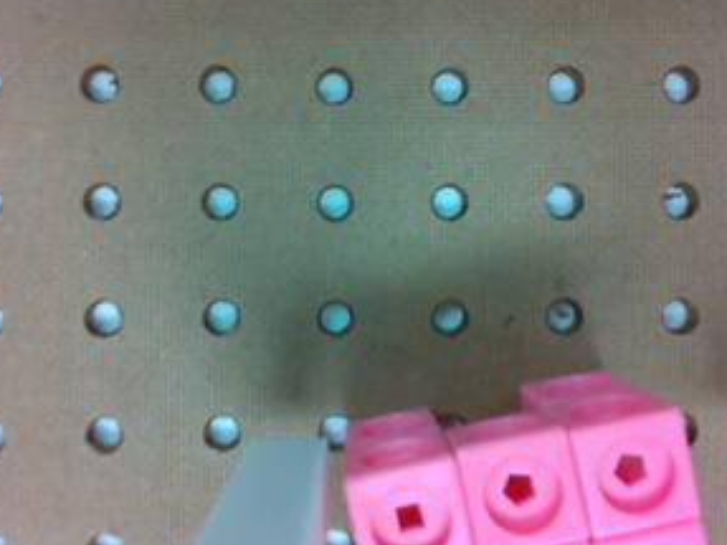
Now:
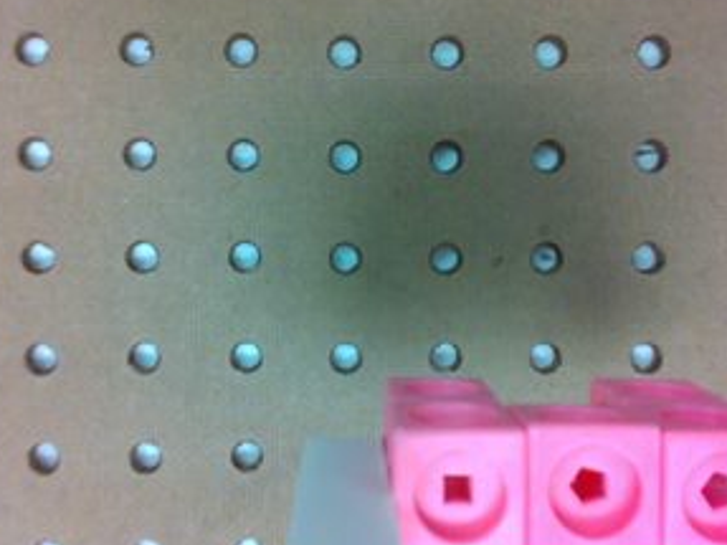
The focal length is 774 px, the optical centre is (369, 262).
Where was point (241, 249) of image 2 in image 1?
[218, 309]
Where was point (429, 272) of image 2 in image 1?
[431, 333]
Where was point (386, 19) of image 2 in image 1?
[380, 49]
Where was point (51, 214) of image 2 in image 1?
[0, 270]
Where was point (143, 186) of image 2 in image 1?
[105, 238]
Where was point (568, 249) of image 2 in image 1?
[589, 306]
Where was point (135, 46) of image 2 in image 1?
[98, 80]
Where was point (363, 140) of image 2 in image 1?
[356, 184]
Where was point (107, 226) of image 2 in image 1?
[64, 284]
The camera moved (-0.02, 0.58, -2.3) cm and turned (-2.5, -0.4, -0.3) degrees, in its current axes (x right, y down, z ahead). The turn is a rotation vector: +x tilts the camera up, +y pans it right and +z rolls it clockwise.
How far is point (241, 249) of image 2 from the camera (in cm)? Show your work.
Same point in image 1: (218, 309)
Lens distortion: small
With the camera's turn undone = (218, 309) rotated by (2.5, 0.4, 0.3) degrees = (224, 274)
Disparity in y = 274 - 249 = 25 px
Pixels from centre = 274 - 262 = 12 px
Depth = (focal length * move down - pixels from centre * move ahead) / disparity = (774 * 0.58 - 12 * (-2.3)) / 25 = (448.92 - (-27.6)) / 25 = 476.52 / 25 = 19.1 cm
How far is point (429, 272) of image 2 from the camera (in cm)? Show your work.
Same point in image 1: (431, 333)
Lens distortion: small
With the camera's turn undone = (431, 333) rotated by (2.5, 0.4, 0.3) degrees = (436, 299)
Disparity in y = 299 - 272 = 27 px
Pixels from centre = 299 - 262 = 37 px
Depth = (focal length * move down - pixels from centre * move ahead) / disparity = (774 * 0.58 - 37 * (-2.3)) / 27 = (448.92 - (-85.1)) / 27 = 534.02 / 27 = 19.8 cm
